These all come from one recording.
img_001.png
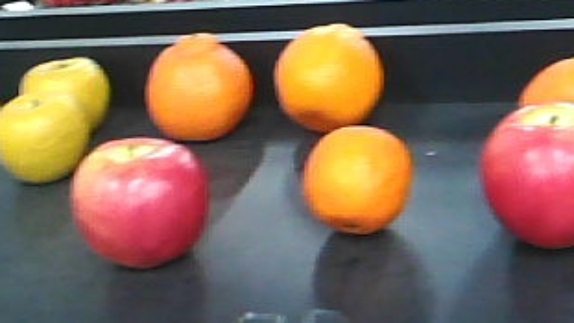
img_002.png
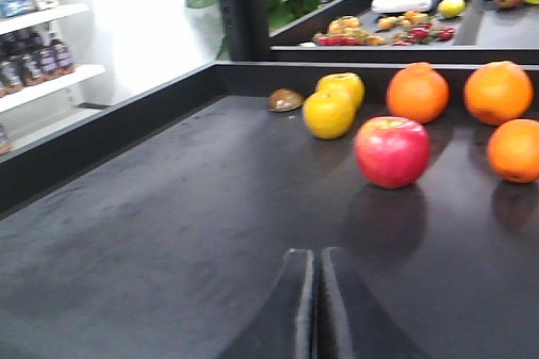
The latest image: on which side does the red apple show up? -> right
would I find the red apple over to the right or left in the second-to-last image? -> left
